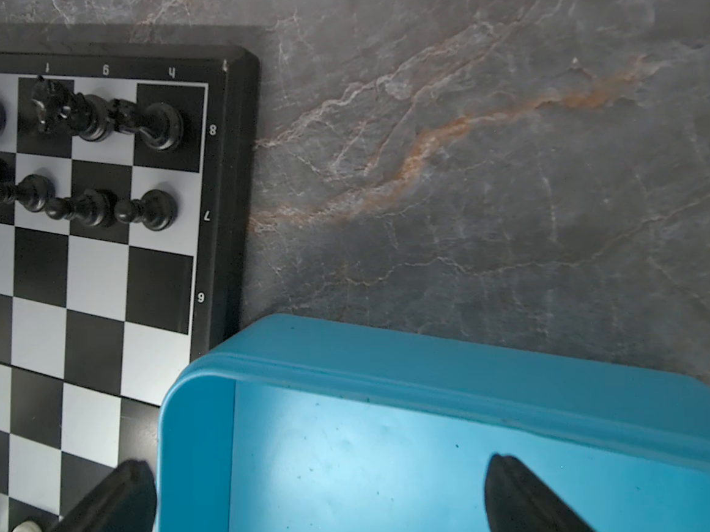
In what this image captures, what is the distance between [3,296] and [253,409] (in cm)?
13.1

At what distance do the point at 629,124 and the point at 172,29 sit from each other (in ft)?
0.60

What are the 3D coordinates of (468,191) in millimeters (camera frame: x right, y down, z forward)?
(42, -26, 157)

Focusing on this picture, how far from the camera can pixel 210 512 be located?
0.17 m

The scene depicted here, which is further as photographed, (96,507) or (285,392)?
(285,392)

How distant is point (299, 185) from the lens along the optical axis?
0.17 metres

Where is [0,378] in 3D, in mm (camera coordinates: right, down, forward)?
(-174, 52, 189)

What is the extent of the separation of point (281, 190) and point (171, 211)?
4.5 cm

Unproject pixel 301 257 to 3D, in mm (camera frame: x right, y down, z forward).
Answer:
(-23, -4, 172)

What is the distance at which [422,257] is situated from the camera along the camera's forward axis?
163mm

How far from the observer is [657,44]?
0.14 m

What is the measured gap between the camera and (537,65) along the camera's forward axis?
0.485ft

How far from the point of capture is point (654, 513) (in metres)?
0.16

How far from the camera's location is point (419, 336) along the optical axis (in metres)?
0.16

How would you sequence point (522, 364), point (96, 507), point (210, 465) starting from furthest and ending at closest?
point (210, 465)
point (522, 364)
point (96, 507)

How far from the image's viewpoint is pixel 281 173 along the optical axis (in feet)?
0.55

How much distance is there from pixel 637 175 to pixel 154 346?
193mm

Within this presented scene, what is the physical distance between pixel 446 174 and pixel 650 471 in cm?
12.0

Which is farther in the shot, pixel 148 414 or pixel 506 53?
pixel 148 414

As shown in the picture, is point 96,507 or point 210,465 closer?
point 96,507

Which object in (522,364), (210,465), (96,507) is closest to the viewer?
(96,507)

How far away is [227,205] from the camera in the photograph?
15.9cm

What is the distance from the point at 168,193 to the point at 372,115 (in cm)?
8.7
